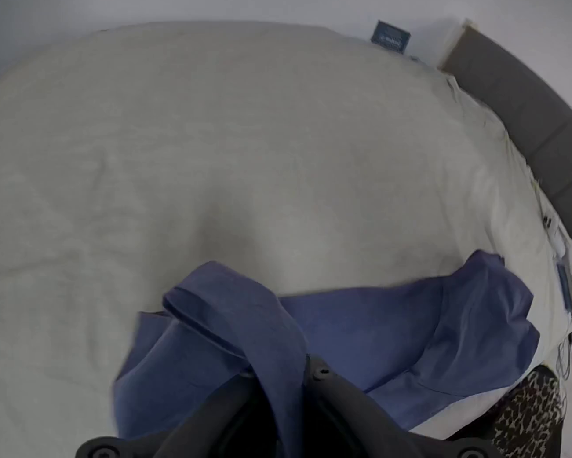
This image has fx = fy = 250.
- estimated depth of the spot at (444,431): 18.4 centimetres
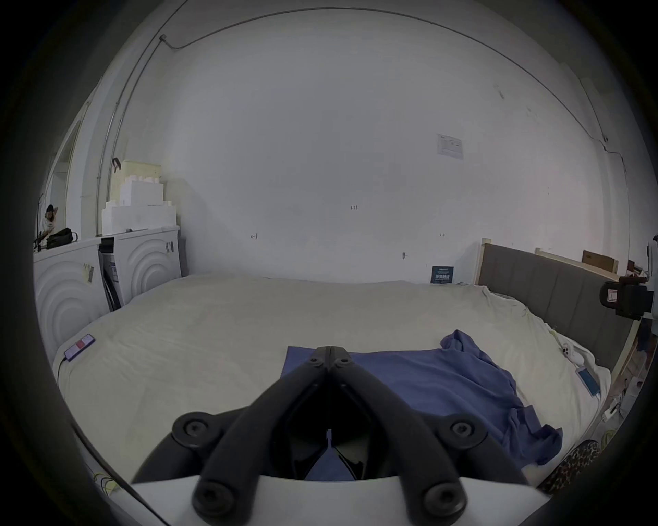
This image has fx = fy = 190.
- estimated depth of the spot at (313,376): 7.8 centimetres
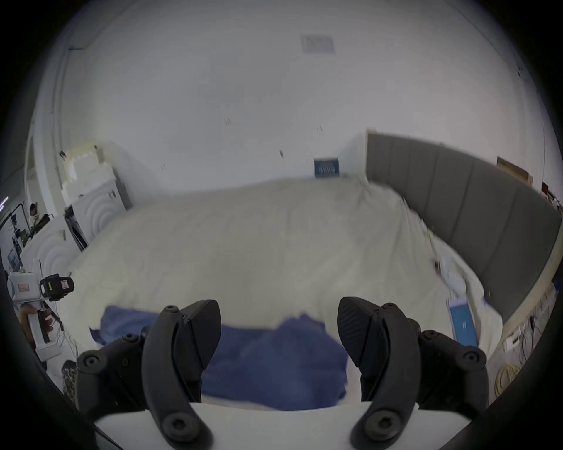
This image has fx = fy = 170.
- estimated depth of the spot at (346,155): 107.4 centimetres
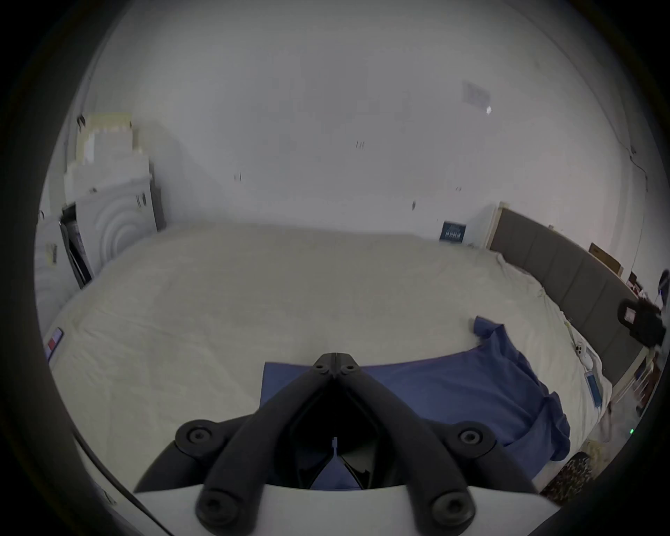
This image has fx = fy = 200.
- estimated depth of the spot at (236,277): 53.6 centimetres
